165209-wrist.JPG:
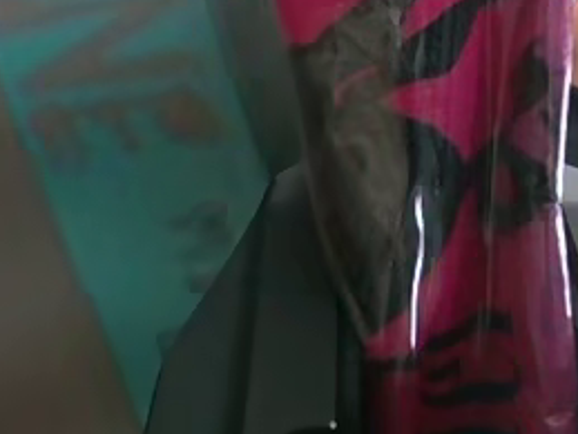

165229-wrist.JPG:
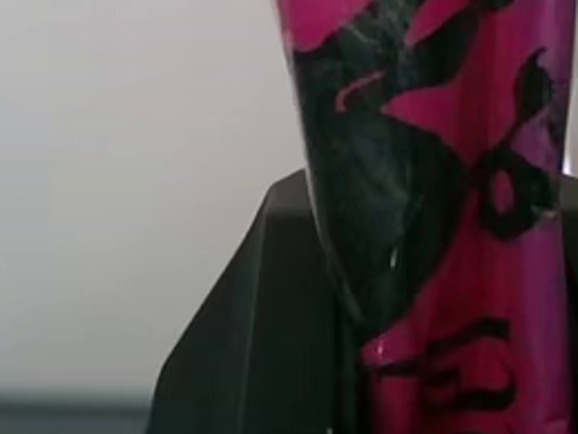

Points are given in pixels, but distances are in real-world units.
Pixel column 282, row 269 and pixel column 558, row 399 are 1 inch apart.
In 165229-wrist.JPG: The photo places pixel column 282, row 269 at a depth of 3 inches.
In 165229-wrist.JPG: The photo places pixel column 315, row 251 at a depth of 3 inches.
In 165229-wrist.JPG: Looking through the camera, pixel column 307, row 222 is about 3 inches away.
